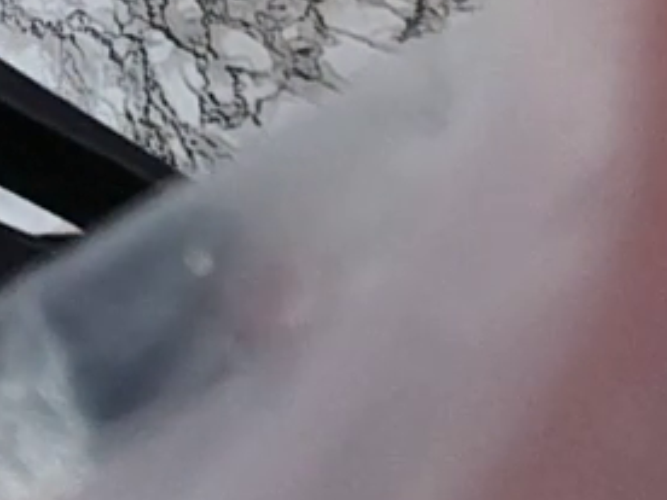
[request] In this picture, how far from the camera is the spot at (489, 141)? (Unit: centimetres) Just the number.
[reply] 21.4
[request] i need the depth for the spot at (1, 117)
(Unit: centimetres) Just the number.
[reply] 7.9
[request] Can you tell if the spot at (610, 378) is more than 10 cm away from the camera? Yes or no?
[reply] Yes.
